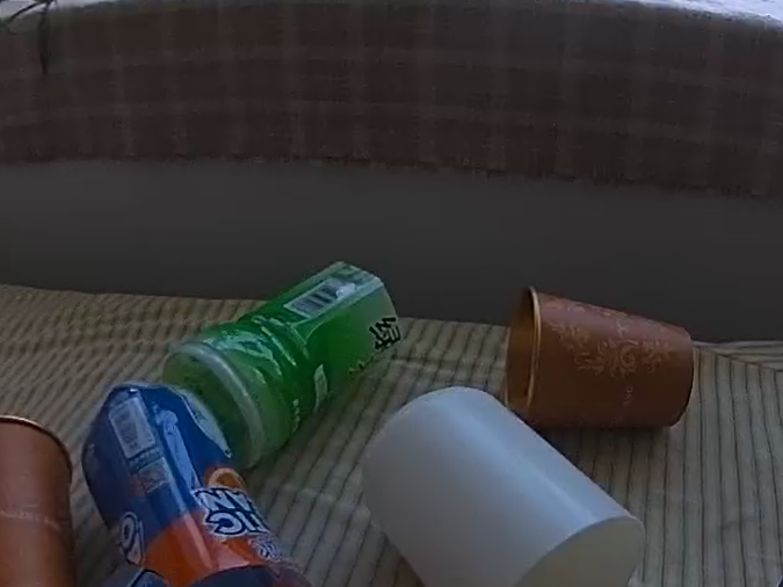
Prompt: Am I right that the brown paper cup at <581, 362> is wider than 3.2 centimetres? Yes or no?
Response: Yes.

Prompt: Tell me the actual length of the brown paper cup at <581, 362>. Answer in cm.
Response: That's around 9.7 centimetres.

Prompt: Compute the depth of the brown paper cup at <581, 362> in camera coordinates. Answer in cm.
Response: 32.1 centimetres.

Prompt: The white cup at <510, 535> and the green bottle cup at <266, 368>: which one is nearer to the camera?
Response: The nearer one is the white cup.

